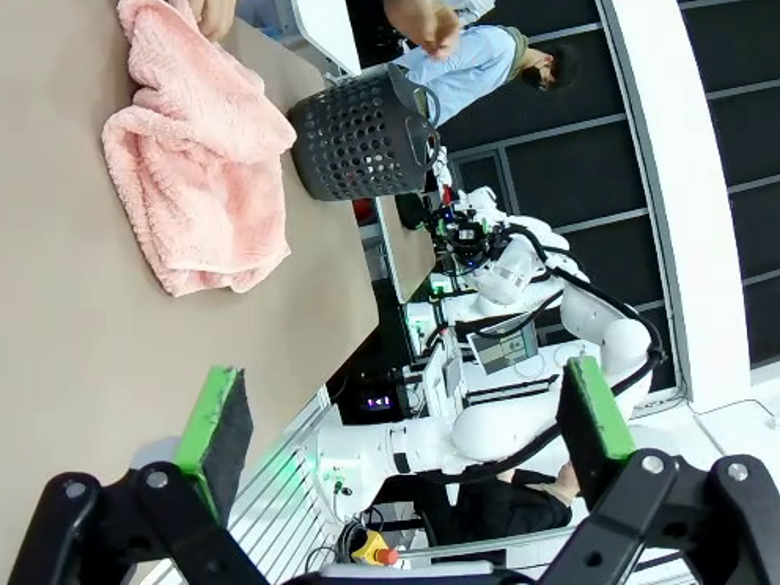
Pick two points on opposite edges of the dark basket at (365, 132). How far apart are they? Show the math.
True span ≈ 21.1 cm
Opposite edges: (361, 77), (371, 197)
Span in the image = √((371 - 361)² + (197 - 77)²) = 120 px
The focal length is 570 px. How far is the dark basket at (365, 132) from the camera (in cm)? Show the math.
Depth = focal length · true span / span in the image = 570 · 21.1 / 120 = 100.2 cm
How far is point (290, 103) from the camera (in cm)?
100.0
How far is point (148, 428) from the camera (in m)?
0.434
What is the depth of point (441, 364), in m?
2.486
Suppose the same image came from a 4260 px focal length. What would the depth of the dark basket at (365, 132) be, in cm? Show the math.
Depth = focal length · true span / span in the image = 4260 · 21.1 / 120 = 749.0 cm
